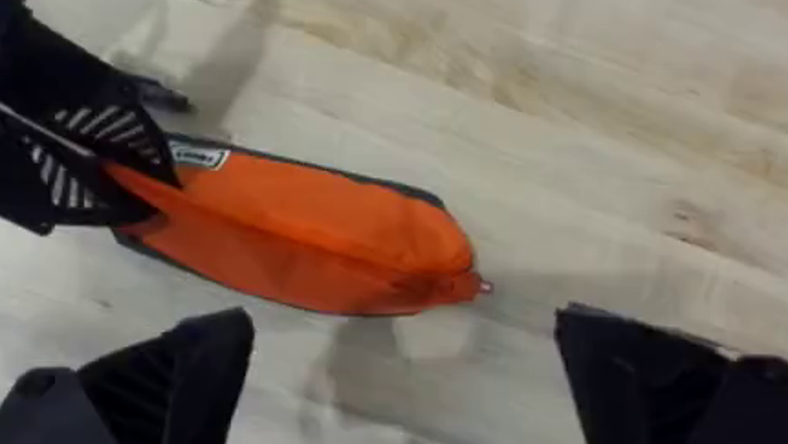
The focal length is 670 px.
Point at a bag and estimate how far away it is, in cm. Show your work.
Location: (292, 222)
Opposite edges: (144, 199), (478, 276)
Size in the image = sqrt((478 - 144)^2 + (276 - 199)^2) = 343 px
True size: about 18.7 cm
Depth = focal length * true size / size in the image = 670 * 18.7 / 343 = 36.5 cm
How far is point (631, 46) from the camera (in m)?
0.447
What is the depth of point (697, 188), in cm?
44.7
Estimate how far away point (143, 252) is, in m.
0.431
